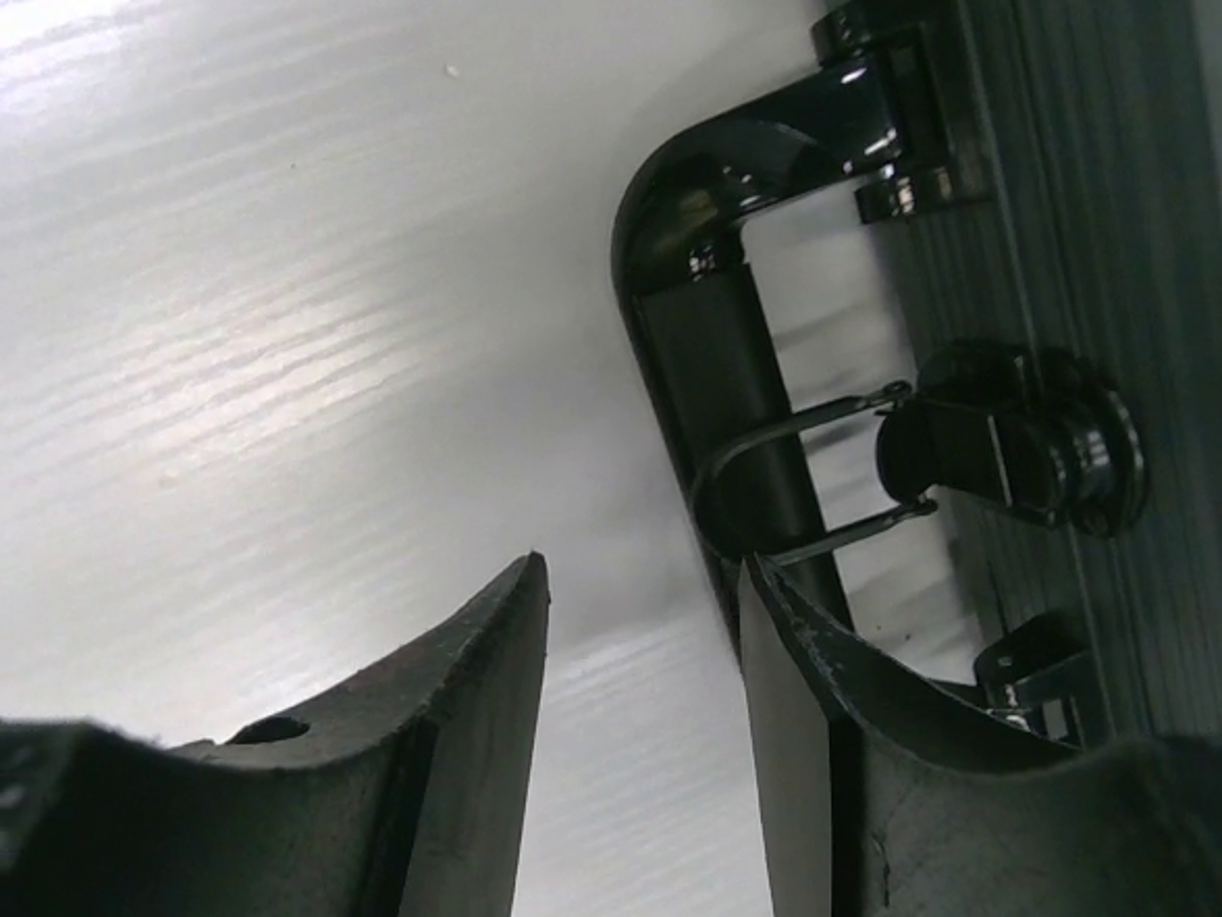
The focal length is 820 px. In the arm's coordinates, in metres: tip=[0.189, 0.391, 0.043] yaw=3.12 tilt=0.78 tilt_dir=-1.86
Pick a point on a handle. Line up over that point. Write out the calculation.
Handle: at (707, 356)
Spot straight below the gripper: (613, 542)
Error right in the image ≈ 0.013 m
Error up in the image ≈ 0.040 m
Image right, in the arm's axes = (cos(yaw), sin(yaw)) = (cos(3.12), sin(3.12)) = (-1.000, 0.022)
Image up, in the arm's axes = (-sin(yaw), cos(yaw)) = (-0.022, -1.000)
Move = error right × image right + error up × image up = 0.013 × (-1.000, 0.022) + 0.040 × (-0.022, -1.000) = (-0.014, -0.040) m
New position = tip + move = (0.189, 0.391) + (-0.014, -0.040) = (0.175, 0.351) m
Distance to move = √((-0.014)² + (-0.040)²) = 0.042 m
Lined up before the move (within 0.02 m)? 0.042 ≥ 0.02, so no
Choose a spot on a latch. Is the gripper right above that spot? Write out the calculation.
Latch: at (1019, 460)
Spot straight below the gripper: (613, 542)
Error right in the image ≈ 0.057 m
Error up in the image ≈ 0.023 m
Image right, in the arm's axes = (cos(yaw), sin(yaw)) = (cos(3.12), sin(3.12)) = (-1.000, 0.022)
Image up, in the arm's axes = (-sin(yaw), cos(yaw)) = (-0.022, -1.000)
Move = error right × image right + error up × image up = 0.057 × (-1.000, 0.022) + 0.023 × (-0.022, -1.000) = (-0.058, -0.022) m
New position = tip + move = (0.189, 0.391) + (-0.058, -0.022) = (0.131, 0.369) m
Distance to move = √((-0.058)² + (-0.022)²) = 0.062 m
Lined up (within 0.02 m)? 0.062 ≥ 0.02, so no
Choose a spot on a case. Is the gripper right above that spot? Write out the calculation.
Case: at (1164, 271)
Spot straight below the gripper: (613, 542)
Error right in the image ≈ 0.056 m
Error up in the image ≈ 0.051 m
Image right, in the arm's axes = (cos(yaw), sin(yaw)) = (cos(3.12), sin(3.12)) = (-1.000, 0.022)
Image up, in the arm's axes = (-sin(yaw), cos(yaw)) = (-0.022, -1.000)
Move = error right × image right + error up × image up = 0.056 × (-1.000, 0.022) + 0.051 × (-0.022, -1.000) = (-0.057, -0.050) m
New position = tip + move = (0.189, 0.391) + (-0.057, -0.050) = (0.132, 0.341) m
Distance to move = √((-0.057)² + (-0.050)²) = 0.076 m
Lined up (within 0.02 m)? 0.076 ≥ 0.02, so no
